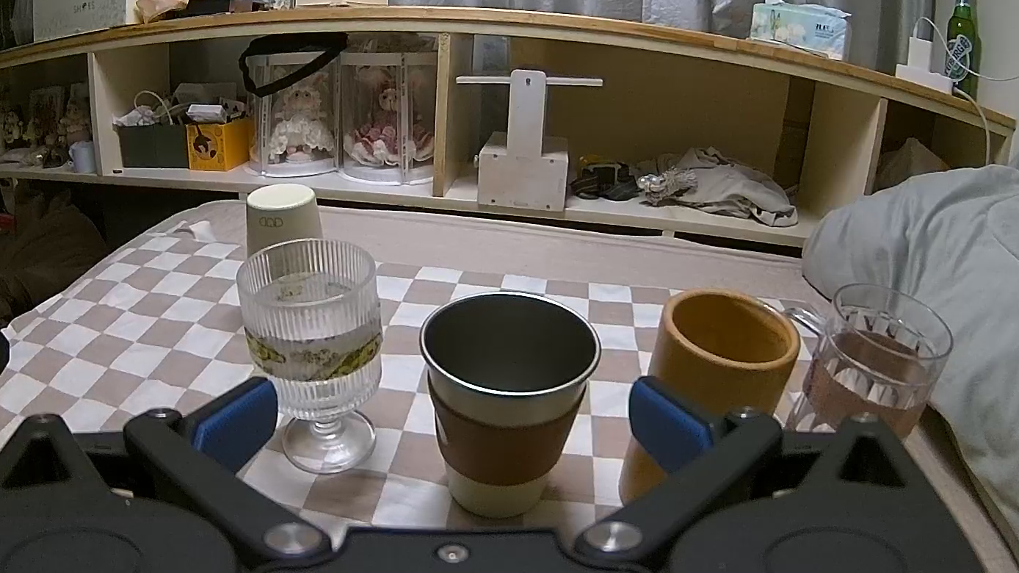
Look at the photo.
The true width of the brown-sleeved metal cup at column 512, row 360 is 0.07 m.
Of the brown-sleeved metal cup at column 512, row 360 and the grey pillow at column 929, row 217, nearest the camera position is the brown-sleeved metal cup.
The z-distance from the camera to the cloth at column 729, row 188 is 0.82 m.
